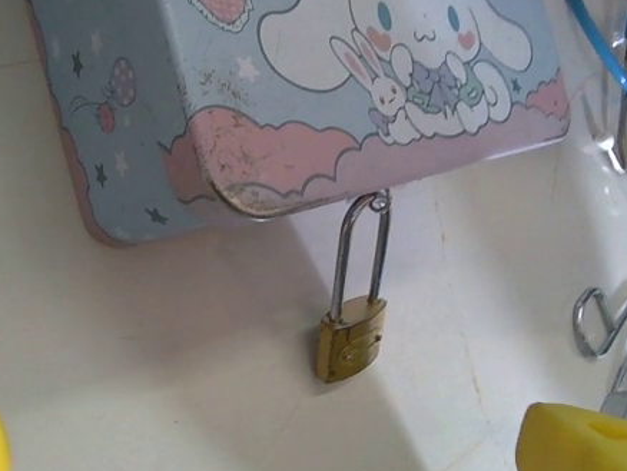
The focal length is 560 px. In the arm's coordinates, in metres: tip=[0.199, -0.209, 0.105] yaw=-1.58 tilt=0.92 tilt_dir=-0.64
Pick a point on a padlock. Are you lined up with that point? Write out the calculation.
Padlock: at (351, 338)
Spot straight below the gripper: (76, 400)
Gap right in the image ≈ 0.093 m
Gap up in the image ≈ 0.019 m
Image right, in the arm's axes = (cos(yaw), sin(yaw)) = (cos(-1.58), sin(-1.58)) = (-0.009, -1.000)
Image up, in the arm's axes = (-sin(yaw), cos(yaw)) = (1.000, -0.009)
Move = gap right · image right + gap up · image up = 0.093 · (-0.009, -1.000) + 0.019 · (1.000, -0.009) = (0.018, -0.093) m
Goal = tip + move = (0.199, -0.209) + (0.018, -0.093) = (0.217, -0.302) m
Distance to move = √(0.018² + (-0.093)²) = 0.095 m
Lined up (within 0.02 m)? 0.095 ≥ 0.02, so no
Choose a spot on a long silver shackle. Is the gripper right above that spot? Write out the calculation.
Long silver shackle: at (361, 248)
Spot straight below the gripper: (76, 400)
Gap right in the image ≈ 0.119 m
Gap up in the image ≈ 0.057 m
Image right, in the arm's axes = (cos(yaw), sin(yaw)) = (cos(-1.58), sin(-1.58)) = (-0.009, -1.000)
Image up, in the arm's axes = (-sin(yaw), cos(yaw)) = (1.000, -0.009)
Move = gap right · image right + gap up · image up = 0.119 · (-0.009, -1.000) + 0.057 · (1.000, -0.009) = (0.056, -0.120) m
Goal = tip + move = (0.199, -0.209) + (0.056, -0.120) = (0.255, -0.329) m
Distance to move = √(0.056² + (-0.120)²) = 0.132 m
Lined up (within 0.02 m)? 0.132 ≥ 0.02, so no
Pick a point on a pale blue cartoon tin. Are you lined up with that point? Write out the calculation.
Pale blue cartoon tin: at (281, 40)
Spot straight below the gripper: (76, 400)
Gap right in the image ≈ 0.014 m
Gap up in the image ≈ 0.083 m
Image right, in the arm's axes = (cos(yaw), sin(yaw)) = (cos(-1.58), sin(-1.58)) = (-0.009, -1.000)
Image up, in the arm's axes = (-sin(yaw), cos(yaw)) = (1.000, -0.009)
Move = gap right · image right + gap up · image up = 0.014 · (-0.009, -1.000) + 0.083 · (1.000, -0.009) = (0.083, -0.015) m
Goal = tip + move = (0.199, -0.209) + (0.083, -0.015) = (0.282, -0.224) m
Distance to move = √(0.083² + (-0.015)²) = 0.084 m
Lined up (within 0.02 m)? 0.084 ≥ 0.02, so no
